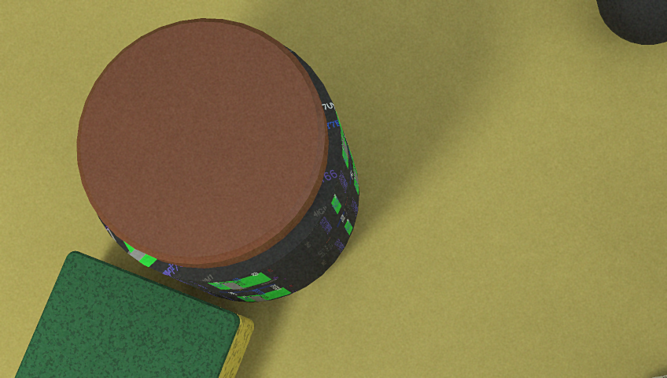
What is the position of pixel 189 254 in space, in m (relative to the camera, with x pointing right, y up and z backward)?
(-0.046, -0.021, -0.319)

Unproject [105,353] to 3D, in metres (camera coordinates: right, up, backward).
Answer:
(-0.088, -0.063, -0.385)

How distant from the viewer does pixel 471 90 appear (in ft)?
1.41

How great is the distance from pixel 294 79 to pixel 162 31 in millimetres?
48

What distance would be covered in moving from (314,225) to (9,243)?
0.551ft

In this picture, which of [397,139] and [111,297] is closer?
[111,297]

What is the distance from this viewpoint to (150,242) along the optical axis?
321 mm

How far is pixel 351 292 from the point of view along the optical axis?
16.44 inches

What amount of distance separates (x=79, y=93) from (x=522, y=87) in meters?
0.19

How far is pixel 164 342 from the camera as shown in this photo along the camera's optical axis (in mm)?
383

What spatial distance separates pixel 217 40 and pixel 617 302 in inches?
7.65

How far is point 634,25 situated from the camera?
0.40 metres

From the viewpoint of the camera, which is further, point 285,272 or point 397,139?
point 397,139

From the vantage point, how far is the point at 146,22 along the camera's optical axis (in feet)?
1.48

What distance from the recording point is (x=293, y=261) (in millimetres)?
354

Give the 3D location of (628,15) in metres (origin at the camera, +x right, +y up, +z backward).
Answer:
(0.116, 0.068, -0.395)

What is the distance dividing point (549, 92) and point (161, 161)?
0.18 m

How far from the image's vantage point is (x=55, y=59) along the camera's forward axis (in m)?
0.45

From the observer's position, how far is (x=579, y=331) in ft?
1.33

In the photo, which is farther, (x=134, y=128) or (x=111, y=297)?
(x=111, y=297)

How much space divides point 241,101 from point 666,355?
20.2 centimetres

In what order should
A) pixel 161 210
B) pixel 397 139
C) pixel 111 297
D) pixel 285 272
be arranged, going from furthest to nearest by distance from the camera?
pixel 397 139 > pixel 111 297 > pixel 285 272 > pixel 161 210

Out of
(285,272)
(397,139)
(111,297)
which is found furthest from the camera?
(397,139)
